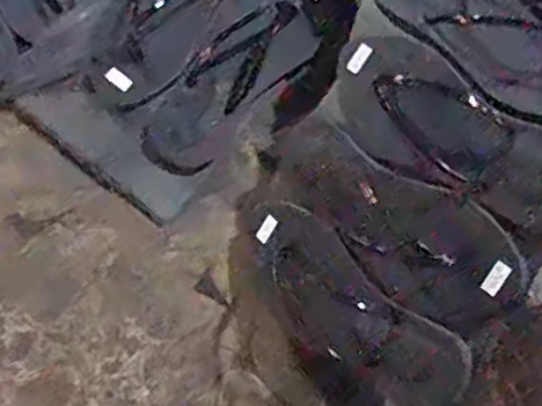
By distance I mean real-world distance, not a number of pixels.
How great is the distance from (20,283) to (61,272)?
39 mm

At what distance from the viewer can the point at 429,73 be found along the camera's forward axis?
1.788 ft

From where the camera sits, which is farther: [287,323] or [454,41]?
[287,323]

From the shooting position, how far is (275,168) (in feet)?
2.097

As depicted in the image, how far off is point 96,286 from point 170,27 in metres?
0.261

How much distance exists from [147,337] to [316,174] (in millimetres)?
220

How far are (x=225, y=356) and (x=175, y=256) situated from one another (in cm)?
10.9

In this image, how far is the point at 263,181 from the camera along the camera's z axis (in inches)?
25.43

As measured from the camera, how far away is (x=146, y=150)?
2.318ft

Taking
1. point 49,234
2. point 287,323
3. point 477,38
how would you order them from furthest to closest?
point 49,234 > point 287,323 > point 477,38

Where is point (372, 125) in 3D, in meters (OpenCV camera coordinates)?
(0.083, -0.064, 0.576)

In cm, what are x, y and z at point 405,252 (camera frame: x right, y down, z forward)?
(10.8, 4.0, 55.9)

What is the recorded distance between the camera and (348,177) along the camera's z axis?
0.585 metres

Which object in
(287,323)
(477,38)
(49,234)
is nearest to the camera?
(477,38)

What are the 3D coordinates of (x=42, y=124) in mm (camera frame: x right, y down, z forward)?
(-222, -77, 710)

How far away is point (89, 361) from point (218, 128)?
24.9cm

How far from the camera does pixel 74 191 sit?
70.2 centimetres

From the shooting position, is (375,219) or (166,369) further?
(166,369)

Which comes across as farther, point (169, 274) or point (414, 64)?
point (169, 274)

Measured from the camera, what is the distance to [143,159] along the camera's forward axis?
0.706m

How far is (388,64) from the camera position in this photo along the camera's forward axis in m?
0.573

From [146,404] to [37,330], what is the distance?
4.90 inches

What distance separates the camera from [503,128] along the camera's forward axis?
1.713ft
